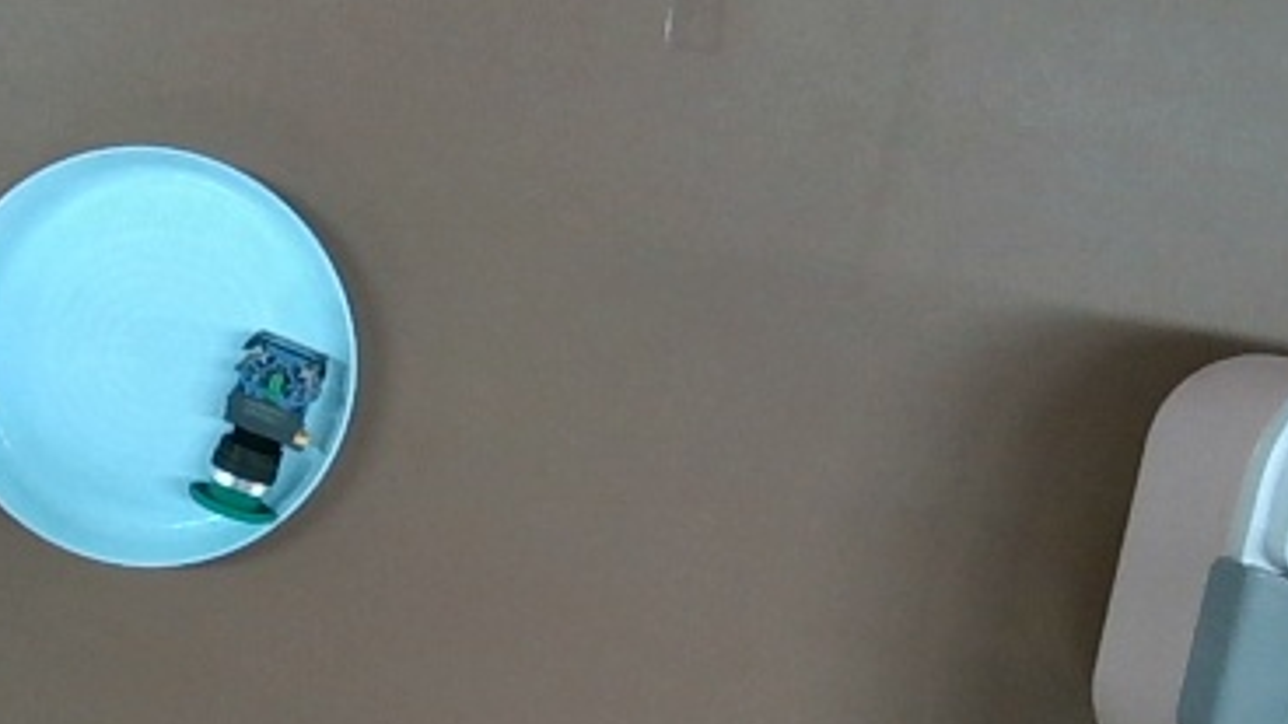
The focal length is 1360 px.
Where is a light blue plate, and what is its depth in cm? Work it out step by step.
Pixel: (103, 302)
Opposite edges: (145, 148), (145, 564)
Apparent span = 564 - 148 = 416 px
Actual span ≈ 18.4 cm
Depth = focal length × actual span / apparent span = 1360 × 18.4 / 416 = 60.2 cm
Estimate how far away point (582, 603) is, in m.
0.614
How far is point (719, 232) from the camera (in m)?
0.593
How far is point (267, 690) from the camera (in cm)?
62.3
